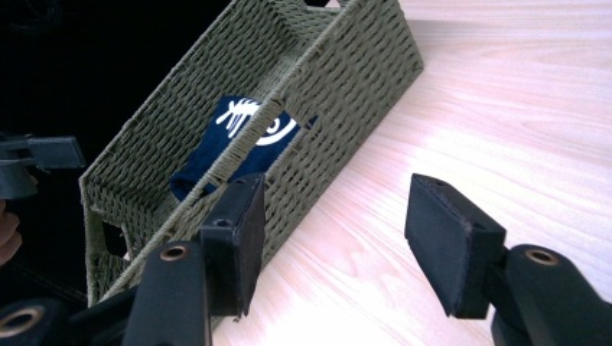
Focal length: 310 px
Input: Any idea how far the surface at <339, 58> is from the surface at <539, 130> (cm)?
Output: 17.4
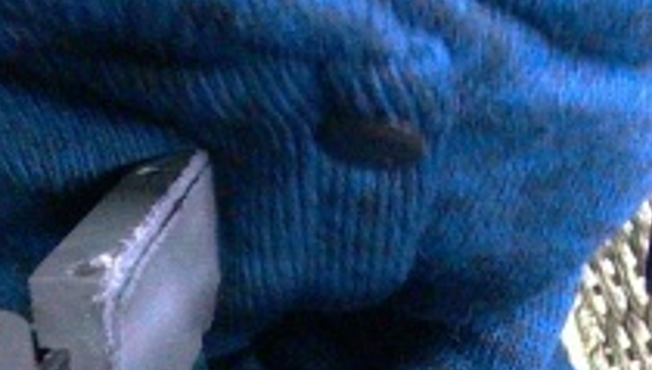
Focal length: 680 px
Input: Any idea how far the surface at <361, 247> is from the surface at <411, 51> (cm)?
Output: 3.7
